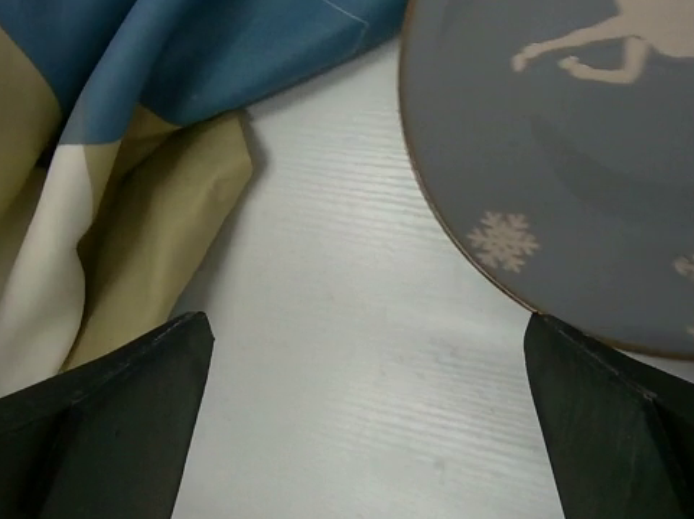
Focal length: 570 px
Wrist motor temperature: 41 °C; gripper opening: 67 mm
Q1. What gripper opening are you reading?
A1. My gripper opening reads 67 mm.

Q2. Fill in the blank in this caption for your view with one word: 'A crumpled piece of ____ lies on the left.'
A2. Fabric

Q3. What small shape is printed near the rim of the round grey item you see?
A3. A snowflake

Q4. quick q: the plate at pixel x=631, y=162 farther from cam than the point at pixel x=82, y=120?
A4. no

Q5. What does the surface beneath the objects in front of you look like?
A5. Pale, with a faint wood-like grain

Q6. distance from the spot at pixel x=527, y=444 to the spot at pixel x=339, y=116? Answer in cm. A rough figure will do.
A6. about 17 cm

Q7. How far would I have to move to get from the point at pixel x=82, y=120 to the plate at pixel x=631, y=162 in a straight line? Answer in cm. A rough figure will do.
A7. about 23 cm

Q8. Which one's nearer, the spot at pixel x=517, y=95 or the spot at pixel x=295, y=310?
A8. the spot at pixel x=517, y=95

